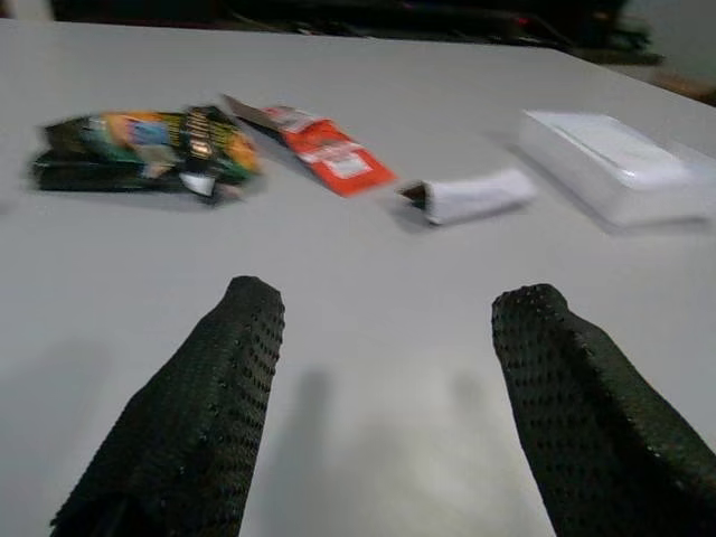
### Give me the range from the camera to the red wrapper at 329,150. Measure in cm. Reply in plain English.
The depth of the red wrapper at 329,150 is 31.9 cm.

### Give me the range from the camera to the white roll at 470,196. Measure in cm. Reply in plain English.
The depth of the white roll at 470,196 is 27.7 cm.

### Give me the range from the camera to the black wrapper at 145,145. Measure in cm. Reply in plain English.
The depth of the black wrapper at 145,145 is 24.6 cm.

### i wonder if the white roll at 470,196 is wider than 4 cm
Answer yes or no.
No

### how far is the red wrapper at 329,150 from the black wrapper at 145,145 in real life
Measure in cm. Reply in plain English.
The black wrapper at 145,145 and the red wrapper at 329,150 are 12.1 cm apart.

